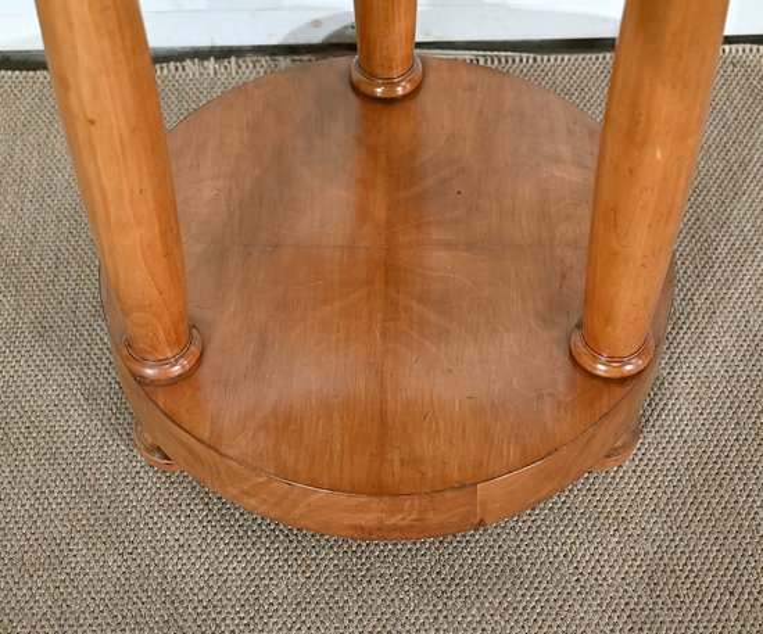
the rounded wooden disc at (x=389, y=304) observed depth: 1.55 m.
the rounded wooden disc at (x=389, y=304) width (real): 0.46 m.
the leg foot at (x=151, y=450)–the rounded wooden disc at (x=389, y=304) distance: 0.25 m.
